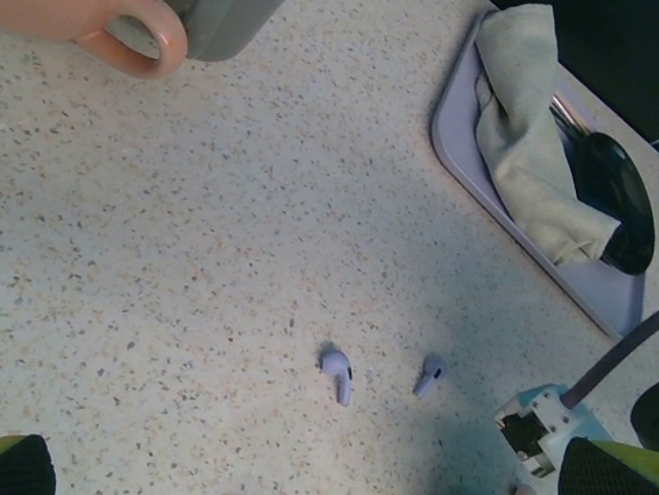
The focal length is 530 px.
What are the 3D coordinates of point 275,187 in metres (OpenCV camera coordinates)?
(-0.034, -0.037, 0.331)

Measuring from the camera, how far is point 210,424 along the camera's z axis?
26.4 centimetres

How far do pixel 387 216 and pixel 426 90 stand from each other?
0.136m

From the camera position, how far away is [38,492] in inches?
3.31

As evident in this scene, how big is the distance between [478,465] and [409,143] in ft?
0.792

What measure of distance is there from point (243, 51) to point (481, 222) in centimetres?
23.4

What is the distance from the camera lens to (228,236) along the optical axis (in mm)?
301

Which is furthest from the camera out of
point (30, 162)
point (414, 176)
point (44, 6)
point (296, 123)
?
point (414, 176)

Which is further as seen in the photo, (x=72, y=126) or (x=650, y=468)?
(x=72, y=126)

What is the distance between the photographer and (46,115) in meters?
0.259

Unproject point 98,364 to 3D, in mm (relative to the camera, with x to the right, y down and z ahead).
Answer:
(-108, 55, 240)

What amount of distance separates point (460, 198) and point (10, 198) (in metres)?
0.326

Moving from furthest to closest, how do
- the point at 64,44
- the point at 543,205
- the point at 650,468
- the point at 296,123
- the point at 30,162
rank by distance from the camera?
1. the point at 543,205
2. the point at 296,123
3. the point at 64,44
4. the point at 30,162
5. the point at 650,468

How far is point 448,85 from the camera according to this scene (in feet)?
1.506

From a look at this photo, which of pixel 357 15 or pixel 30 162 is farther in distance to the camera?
pixel 357 15

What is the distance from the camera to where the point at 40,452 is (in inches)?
3.31

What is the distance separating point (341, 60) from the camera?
15.75 inches

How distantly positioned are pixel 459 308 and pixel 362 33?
0.742 ft

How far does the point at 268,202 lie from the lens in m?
0.325

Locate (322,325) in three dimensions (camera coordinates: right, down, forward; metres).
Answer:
(-0.005, 0.047, 0.323)

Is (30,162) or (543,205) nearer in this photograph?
(30,162)

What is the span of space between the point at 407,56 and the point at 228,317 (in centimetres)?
28.3

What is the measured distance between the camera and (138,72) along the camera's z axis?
0.255m
